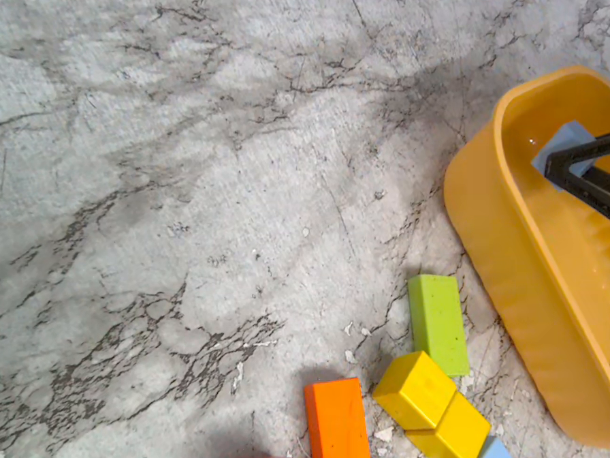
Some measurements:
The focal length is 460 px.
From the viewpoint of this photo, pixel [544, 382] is 29.0 centimetres away.
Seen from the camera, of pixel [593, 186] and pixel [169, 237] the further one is pixel [593, 186].
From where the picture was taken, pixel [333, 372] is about 24.7 centimetres away.
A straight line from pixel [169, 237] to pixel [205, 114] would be 7.3 centimetres long.
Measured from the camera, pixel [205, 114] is 27.0 centimetres away.
